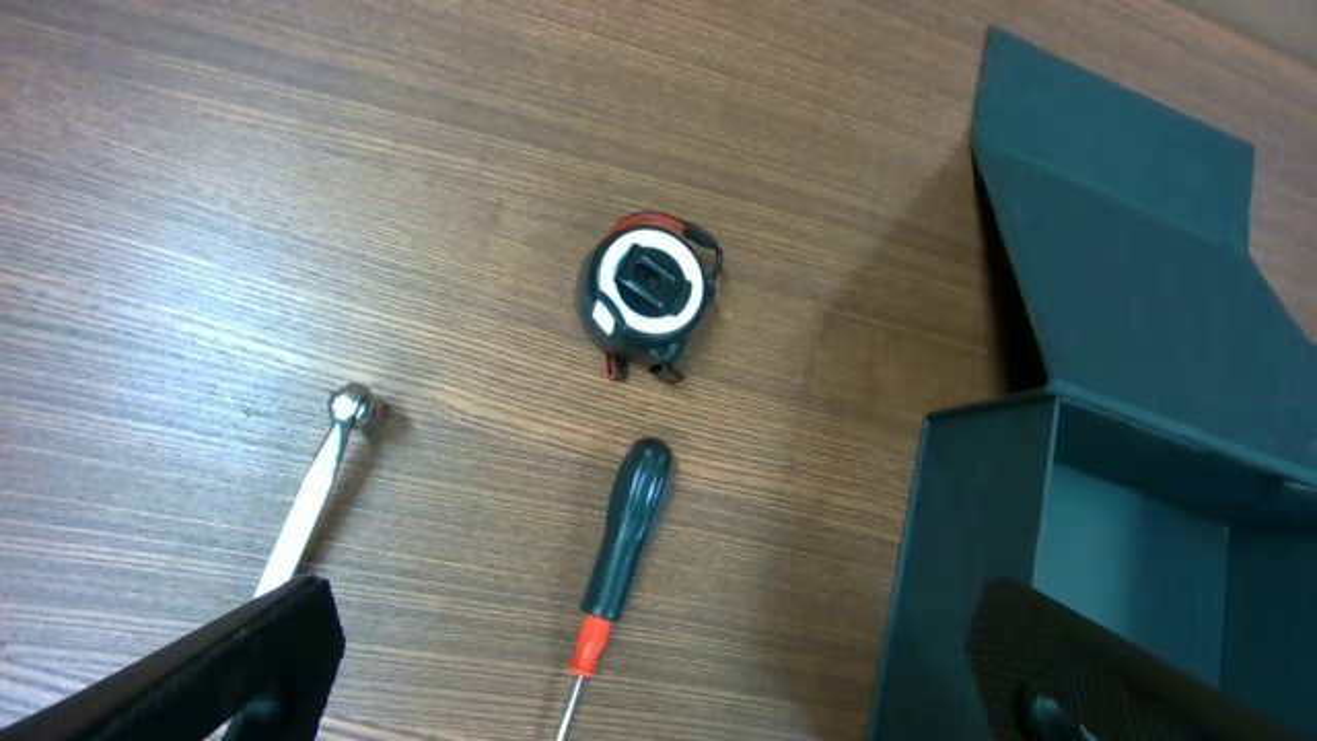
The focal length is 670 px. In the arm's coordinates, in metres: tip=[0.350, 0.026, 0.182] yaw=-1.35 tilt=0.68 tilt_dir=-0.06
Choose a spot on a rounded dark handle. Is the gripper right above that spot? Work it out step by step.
Rounded dark handle: pixel (643, 484)
Spot straight below the gripper: (553, 538)
Gap right in the image ≈ 0.035 m
Gap up in the image ≈ 0.023 m
Image right, in the arm's axes = (cos(yaw), sin(yaw)) = (cos(-1.35), sin(-1.35)) = (0.219, -0.976)
Image up, in the arm's axes = (-sin(yaw), cos(yaw)) = (0.976, 0.219)
Move = gap right × image right + gap up × image up = 0.035 × (0.219, -0.976) + 0.023 × (0.976, 0.219) = (0.030, -0.029) m
New position = tip + move = (0.350, 0.026) + (0.030, -0.029) = (0.380, -0.003) m
Distance to move = √(0.030² + (-0.029)²) = 0.042 m
Lined up (within 0.02 m)? 0.042 ≥ 0.02, so no
